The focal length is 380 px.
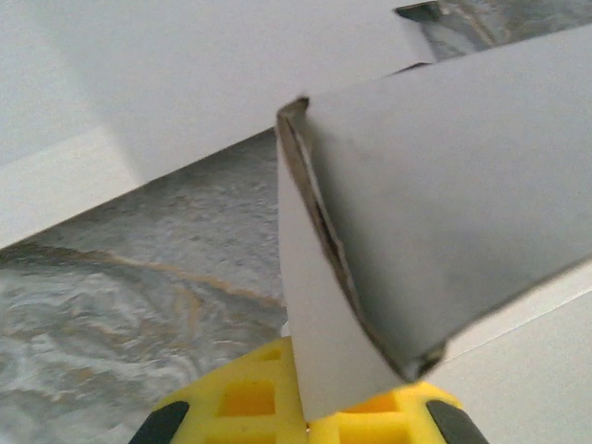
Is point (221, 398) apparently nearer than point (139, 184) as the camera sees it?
Yes

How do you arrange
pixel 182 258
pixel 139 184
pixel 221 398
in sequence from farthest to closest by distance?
pixel 182 258
pixel 139 184
pixel 221 398

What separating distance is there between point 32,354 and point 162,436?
132 millimetres

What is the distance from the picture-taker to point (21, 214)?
13.6 cm

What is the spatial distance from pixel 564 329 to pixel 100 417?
0.206 metres

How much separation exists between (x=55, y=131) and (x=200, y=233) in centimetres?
6.8

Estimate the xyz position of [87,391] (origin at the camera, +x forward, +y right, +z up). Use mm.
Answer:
(149, -83, -68)

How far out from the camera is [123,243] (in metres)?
0.164

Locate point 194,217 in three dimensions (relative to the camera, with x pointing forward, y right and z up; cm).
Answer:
(17.0, -4.6, 0.2)

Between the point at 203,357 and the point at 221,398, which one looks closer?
the point at 221,398

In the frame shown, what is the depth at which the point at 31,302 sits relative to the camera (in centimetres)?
15.5

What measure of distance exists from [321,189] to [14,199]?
13.5cm

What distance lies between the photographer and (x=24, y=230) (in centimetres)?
13.6

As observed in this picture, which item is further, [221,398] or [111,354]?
[111,354]

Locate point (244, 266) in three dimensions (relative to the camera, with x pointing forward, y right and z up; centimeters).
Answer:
(16.6, -2.3, -2.0)

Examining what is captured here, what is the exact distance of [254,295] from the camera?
0.538ft

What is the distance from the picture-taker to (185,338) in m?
0.157

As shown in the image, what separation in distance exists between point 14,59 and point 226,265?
117mm

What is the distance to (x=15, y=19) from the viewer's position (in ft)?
0.496

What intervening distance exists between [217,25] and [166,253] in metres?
0.100

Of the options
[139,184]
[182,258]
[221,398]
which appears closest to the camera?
[221,398]

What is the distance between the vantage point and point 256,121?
0.154m

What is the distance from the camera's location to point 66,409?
14.7 centimetres
